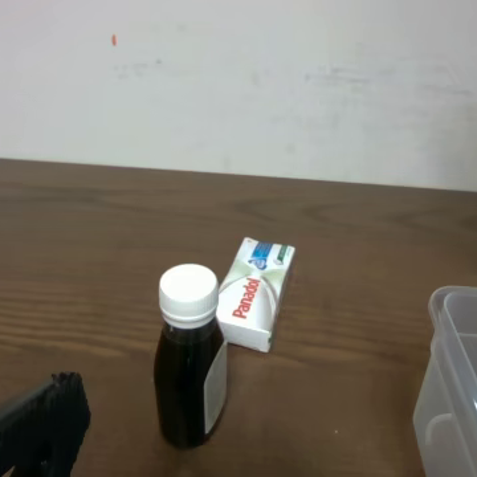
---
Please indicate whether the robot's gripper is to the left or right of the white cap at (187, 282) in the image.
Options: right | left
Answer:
right
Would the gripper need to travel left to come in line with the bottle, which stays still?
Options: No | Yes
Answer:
Yes
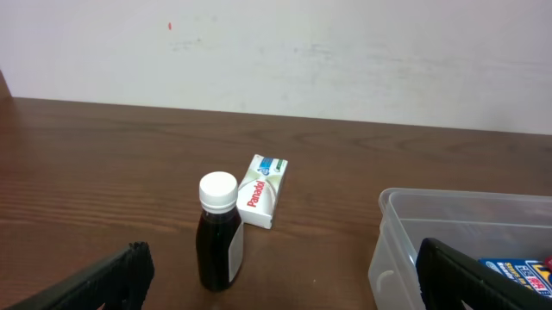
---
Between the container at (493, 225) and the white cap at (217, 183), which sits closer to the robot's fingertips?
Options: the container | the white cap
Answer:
the white cap
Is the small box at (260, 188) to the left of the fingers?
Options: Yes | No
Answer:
Yes
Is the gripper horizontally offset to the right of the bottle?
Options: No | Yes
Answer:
Yes
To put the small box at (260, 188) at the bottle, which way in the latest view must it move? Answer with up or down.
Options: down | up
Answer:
down
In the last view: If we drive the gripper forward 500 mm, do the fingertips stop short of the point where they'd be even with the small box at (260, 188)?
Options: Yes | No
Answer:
No
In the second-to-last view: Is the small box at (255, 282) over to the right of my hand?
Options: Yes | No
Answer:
No
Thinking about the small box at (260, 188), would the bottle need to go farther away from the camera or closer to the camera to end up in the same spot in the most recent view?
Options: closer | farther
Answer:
farther
